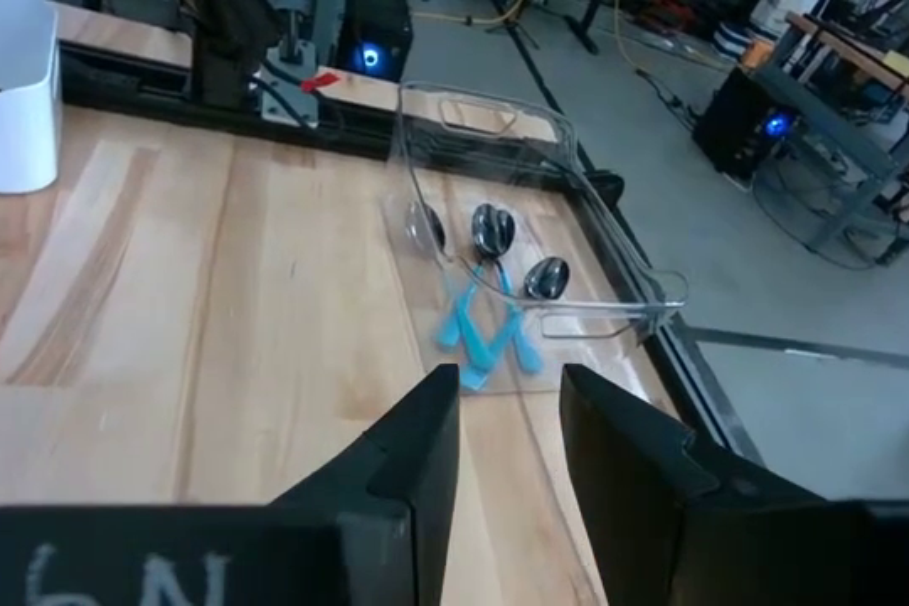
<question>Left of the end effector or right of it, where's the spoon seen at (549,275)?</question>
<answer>For the spoon seen at (549,275), it's right.</answer>
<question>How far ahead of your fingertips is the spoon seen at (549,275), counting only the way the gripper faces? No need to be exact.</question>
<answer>Looks like 14 inches.</answer>
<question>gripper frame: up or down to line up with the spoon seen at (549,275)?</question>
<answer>Go down.</answer>
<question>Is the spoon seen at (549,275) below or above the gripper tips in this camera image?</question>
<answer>In the camera image, the spoon seen at (549,275) is above the gripper tips.</answer>
